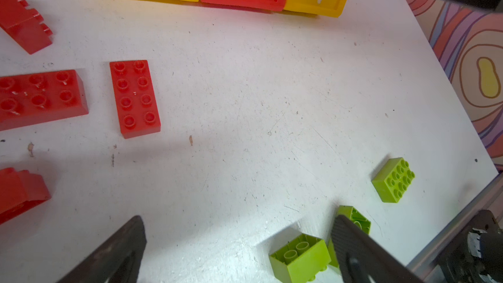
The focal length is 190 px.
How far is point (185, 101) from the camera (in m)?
0.210
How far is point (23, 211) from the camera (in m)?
0.138
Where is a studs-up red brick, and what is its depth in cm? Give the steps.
Position in the image: (133, 91)
Edge pixels: (128, 61), (142, 135)
Size in the image = √((142 - 128)² + (135 - 61)²) = 75 px
True size ≈ 6.6 cm
Depth = focal length × true size / size in the image = 190 × 6.6 / 75 = 16.7 cm
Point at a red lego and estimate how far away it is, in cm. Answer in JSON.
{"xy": [26, 17], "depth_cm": 14.8}
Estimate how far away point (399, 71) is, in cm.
40.5
